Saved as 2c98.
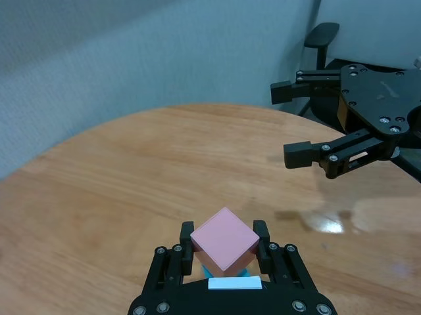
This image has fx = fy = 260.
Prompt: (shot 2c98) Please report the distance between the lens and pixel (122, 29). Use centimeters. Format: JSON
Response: {"value_cm": 43.3}

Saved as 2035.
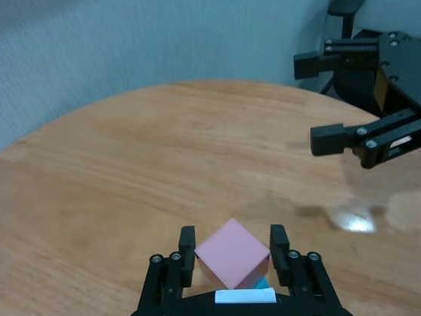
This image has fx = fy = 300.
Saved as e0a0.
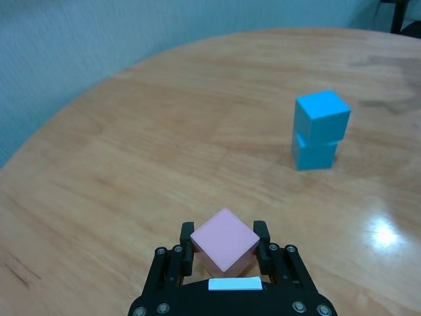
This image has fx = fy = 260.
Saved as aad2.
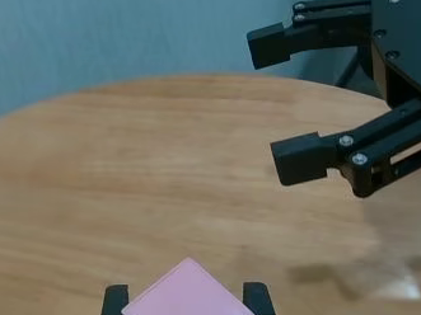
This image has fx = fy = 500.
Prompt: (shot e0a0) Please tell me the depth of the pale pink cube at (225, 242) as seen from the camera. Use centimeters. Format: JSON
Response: {"value_cm": 15.4}

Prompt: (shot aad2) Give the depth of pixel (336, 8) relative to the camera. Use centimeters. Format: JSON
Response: {"value_cm": 24.6}

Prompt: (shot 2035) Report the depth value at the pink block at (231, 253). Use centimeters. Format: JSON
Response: {"value_cm": 15.2}

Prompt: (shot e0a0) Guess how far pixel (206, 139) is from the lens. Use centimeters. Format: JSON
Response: {"value_cm": 28.1}

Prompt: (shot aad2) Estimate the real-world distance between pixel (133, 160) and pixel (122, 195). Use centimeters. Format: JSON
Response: {"value_cm": 3.5}

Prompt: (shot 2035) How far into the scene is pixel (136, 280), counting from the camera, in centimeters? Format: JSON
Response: {"value_cm": 24.8}

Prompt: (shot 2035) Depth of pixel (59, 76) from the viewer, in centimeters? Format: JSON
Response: {"value_cm": 40.2}

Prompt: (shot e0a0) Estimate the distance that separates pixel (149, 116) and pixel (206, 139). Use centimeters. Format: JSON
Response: {"value_cm": 9.5}

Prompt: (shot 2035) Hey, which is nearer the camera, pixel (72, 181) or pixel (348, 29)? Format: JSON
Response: {"value": "pixel (72, 181)"}

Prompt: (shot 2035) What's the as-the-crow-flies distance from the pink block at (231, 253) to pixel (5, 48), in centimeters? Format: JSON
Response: {"value_cm": 35.6}

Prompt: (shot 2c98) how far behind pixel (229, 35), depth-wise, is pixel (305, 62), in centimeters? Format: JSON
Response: {"value_cm": 54.3}

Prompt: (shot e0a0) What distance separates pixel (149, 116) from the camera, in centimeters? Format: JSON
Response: {"value_cm": 33.1}

